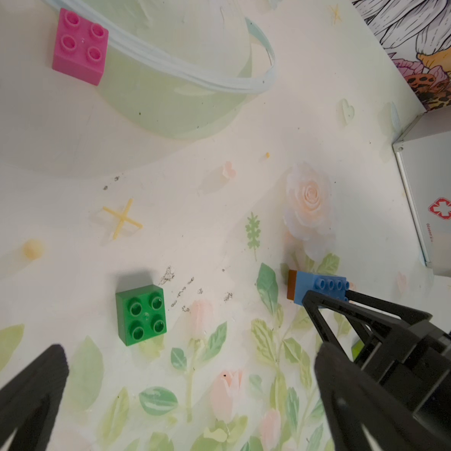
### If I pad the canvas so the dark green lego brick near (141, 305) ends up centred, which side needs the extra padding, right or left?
Left.

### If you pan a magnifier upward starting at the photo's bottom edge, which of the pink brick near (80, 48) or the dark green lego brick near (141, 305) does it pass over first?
The dark green lego brick.

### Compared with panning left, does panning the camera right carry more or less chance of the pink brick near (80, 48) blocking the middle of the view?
Less.

